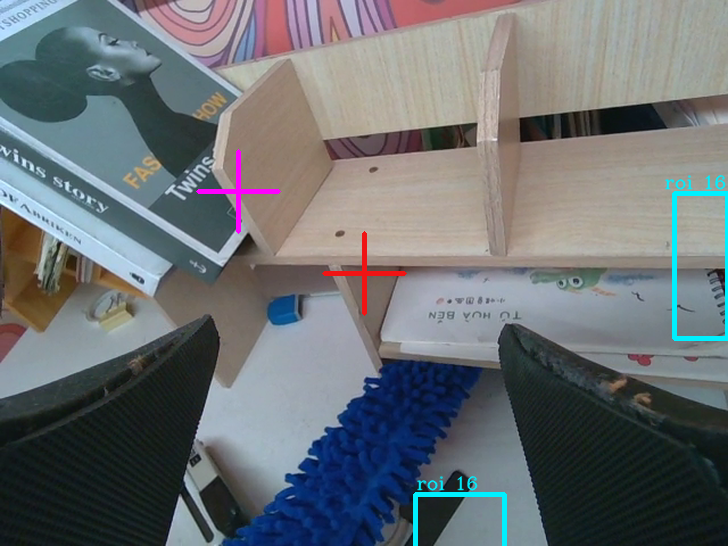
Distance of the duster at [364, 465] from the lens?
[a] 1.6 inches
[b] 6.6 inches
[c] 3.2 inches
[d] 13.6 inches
d
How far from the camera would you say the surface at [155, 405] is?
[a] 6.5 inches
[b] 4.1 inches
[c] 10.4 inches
b
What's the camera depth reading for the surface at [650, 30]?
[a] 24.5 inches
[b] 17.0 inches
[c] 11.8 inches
c
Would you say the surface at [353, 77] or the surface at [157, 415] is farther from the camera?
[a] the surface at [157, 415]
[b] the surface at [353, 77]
b
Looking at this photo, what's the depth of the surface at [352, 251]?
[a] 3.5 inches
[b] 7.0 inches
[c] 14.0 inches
c
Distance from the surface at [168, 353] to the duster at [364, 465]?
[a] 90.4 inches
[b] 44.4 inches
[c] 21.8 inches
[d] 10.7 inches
d
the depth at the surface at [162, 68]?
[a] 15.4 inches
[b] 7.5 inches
a
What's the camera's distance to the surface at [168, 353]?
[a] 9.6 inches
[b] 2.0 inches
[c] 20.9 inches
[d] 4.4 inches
d
